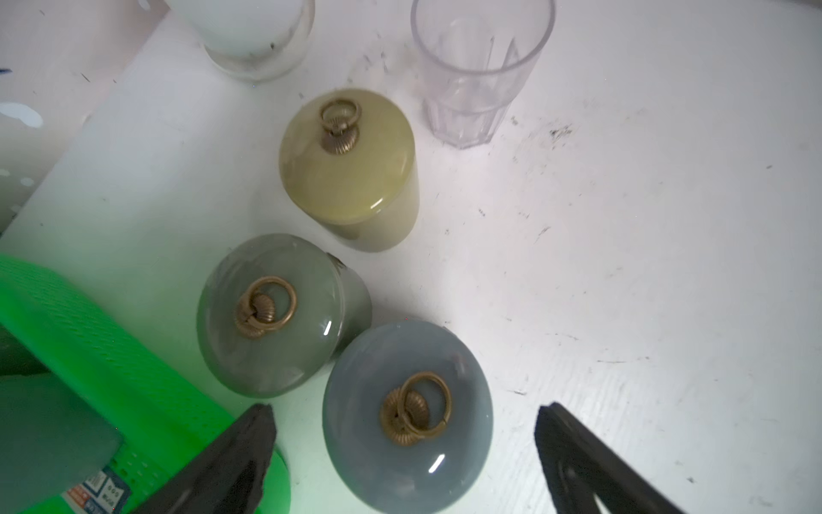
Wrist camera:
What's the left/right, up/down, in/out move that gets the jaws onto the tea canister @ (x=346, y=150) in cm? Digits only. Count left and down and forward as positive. 3.1, -6.3, 9.6
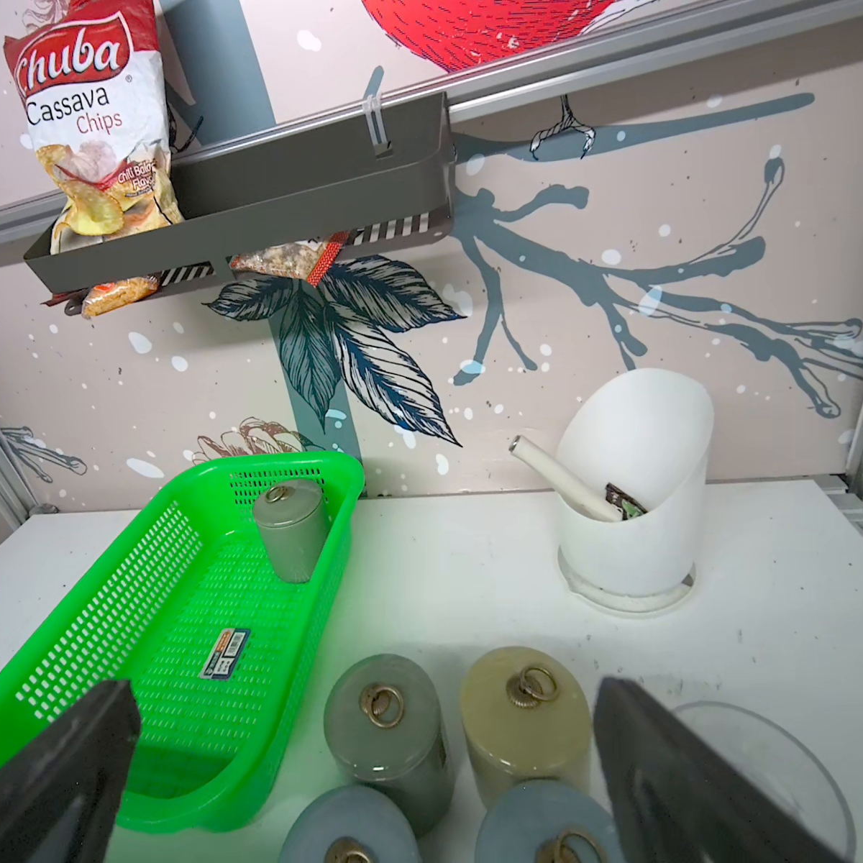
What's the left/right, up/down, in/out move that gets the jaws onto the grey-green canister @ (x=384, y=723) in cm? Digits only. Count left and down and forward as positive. -1.4, 20.6, 13.3
